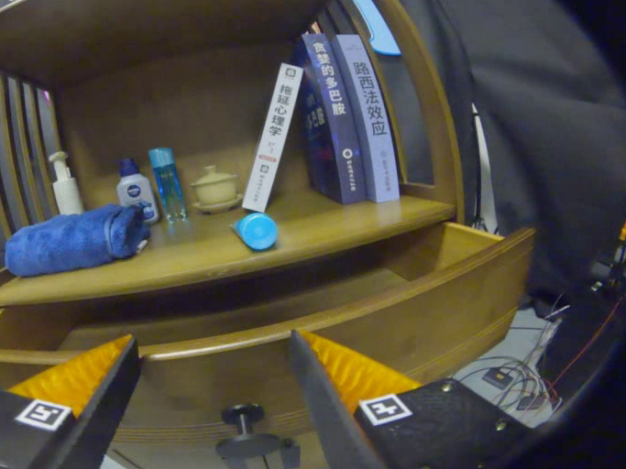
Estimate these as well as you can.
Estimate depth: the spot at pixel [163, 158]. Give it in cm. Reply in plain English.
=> That's 42.1 cm.
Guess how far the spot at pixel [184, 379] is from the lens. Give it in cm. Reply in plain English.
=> Approximately 14.2 cm.
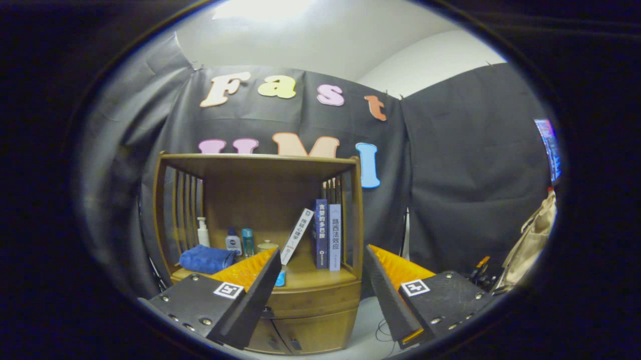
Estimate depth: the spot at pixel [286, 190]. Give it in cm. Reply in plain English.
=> That's 76.9 cm.
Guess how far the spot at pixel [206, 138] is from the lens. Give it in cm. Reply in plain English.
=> Approximately 72.1 cm.
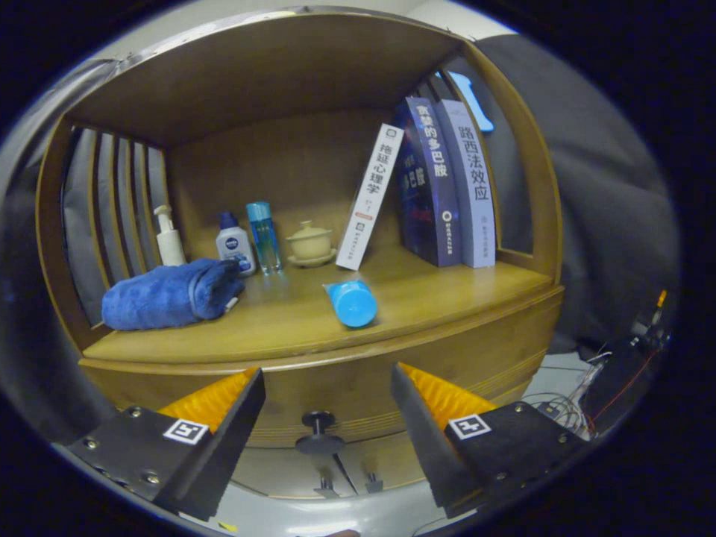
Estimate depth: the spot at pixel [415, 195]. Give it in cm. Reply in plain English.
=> That's 36.0 cm.
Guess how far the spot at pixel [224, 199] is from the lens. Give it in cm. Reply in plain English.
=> Approximately 48.8 cm.
